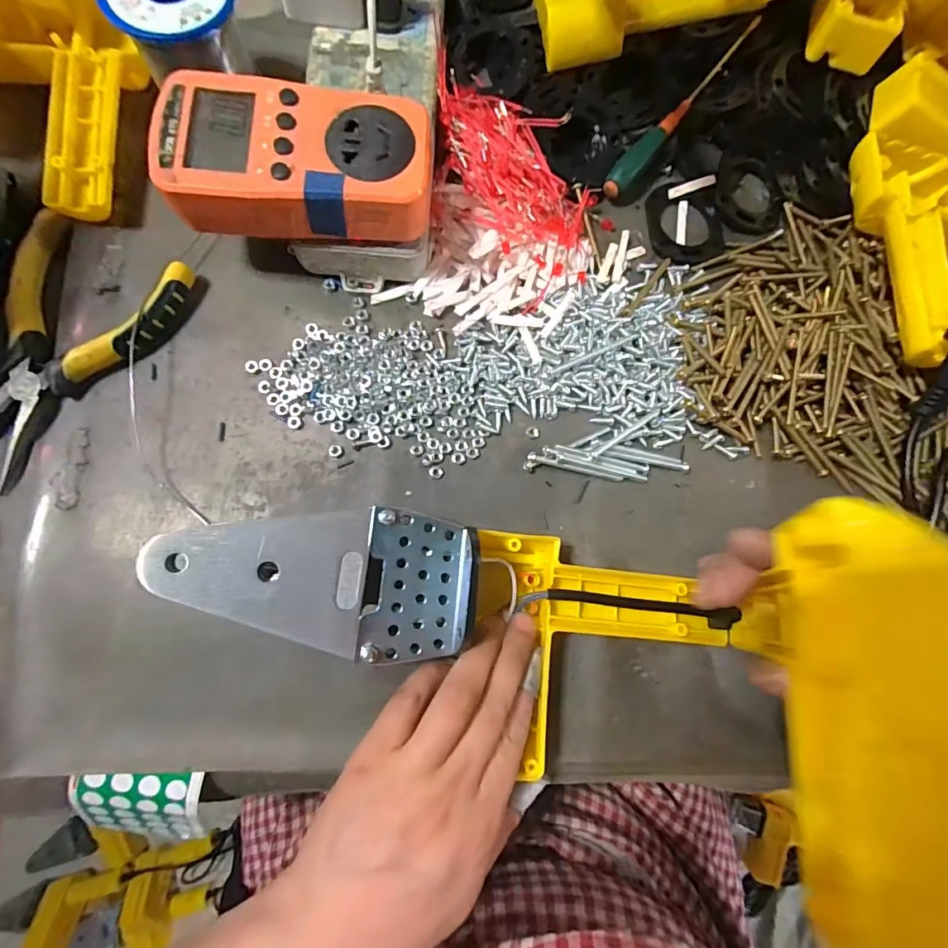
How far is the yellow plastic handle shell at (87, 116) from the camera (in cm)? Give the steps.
Endpoints: (78, 34), (67, 216)
True size ≈ 10.6 cm
Apparent size = √((78 − 67)² + (216 − 34)²) = 182 px
Focal length ≈ 460 px
Distance from the camera = focal length × true size / apparent size = 460 × 10.6 / 182 = 26.8 cm
